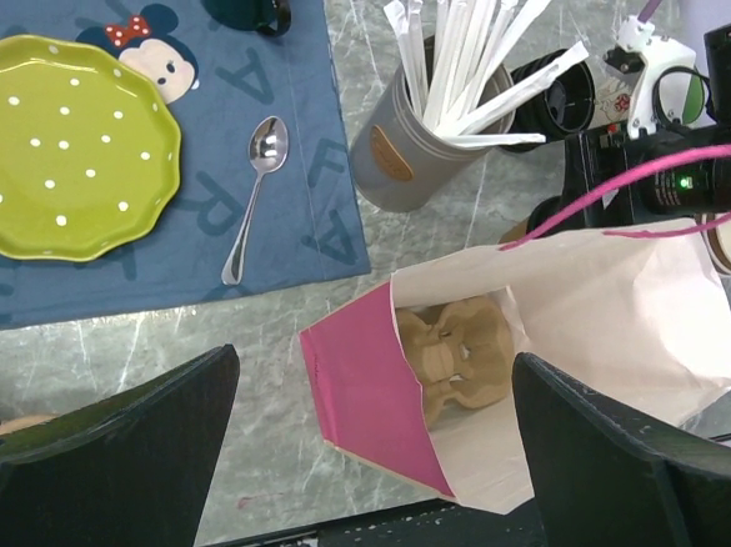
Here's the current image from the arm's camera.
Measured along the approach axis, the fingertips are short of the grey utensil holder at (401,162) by 28.8 centimetres.
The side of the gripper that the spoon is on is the left.
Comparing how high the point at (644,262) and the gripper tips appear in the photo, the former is higher.
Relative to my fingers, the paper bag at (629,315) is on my right.
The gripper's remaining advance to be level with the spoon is 32.9 centimetres.
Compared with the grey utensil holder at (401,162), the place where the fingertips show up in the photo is lower.
